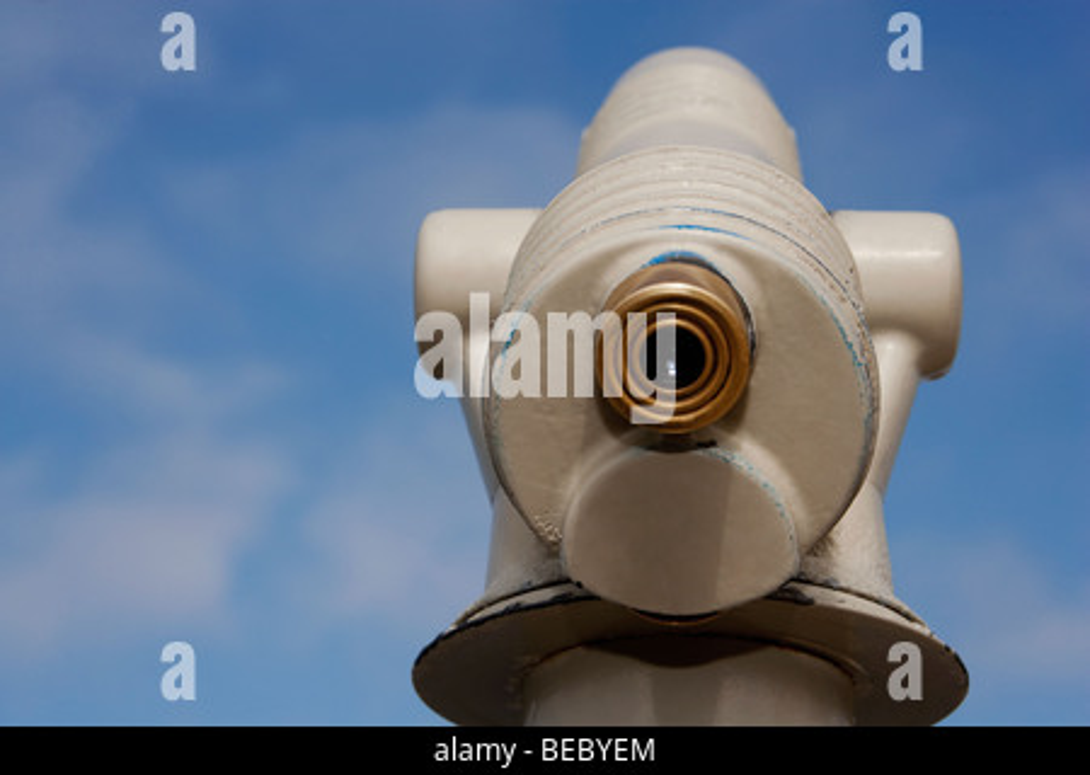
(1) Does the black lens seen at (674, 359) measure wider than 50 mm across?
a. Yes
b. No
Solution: b.
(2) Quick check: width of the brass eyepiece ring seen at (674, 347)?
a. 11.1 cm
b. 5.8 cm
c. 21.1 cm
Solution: b.
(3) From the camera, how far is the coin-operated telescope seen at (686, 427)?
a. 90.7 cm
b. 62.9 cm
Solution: a.
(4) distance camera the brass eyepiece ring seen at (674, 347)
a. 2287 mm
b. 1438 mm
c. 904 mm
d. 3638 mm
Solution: c.
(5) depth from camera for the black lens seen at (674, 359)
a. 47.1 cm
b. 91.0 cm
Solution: b.
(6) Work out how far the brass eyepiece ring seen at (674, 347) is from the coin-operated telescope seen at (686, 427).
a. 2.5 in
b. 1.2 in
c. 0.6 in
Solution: b.
